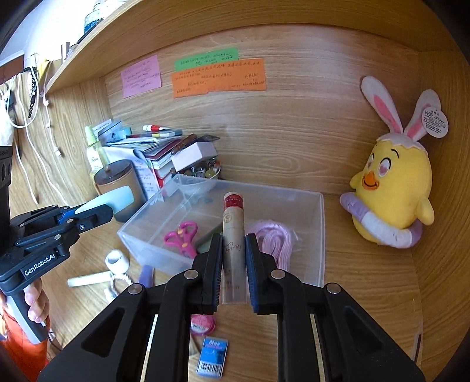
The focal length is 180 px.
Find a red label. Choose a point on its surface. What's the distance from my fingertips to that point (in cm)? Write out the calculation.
Where the fingertips would meet: at (232, 245), depth ~ 12.9 cm
Red label: at (233, 201), depth ~ 13.8 cm
Forward = object depth - fingertip depth = 13.8 - 12.9 = 0.9 cm
Right of the fingertips ~ 0.1 cm
Down from the fingertips ~ -3.2 cm
Total distance = sqrt(forward**2 + right**2 + down**2) = sqrt(0.9**2 + 0.1**2 + (-3.2)**2) = 3.3 cm
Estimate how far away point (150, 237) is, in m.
0.274
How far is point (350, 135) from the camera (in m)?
0.274
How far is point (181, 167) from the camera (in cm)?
36.0
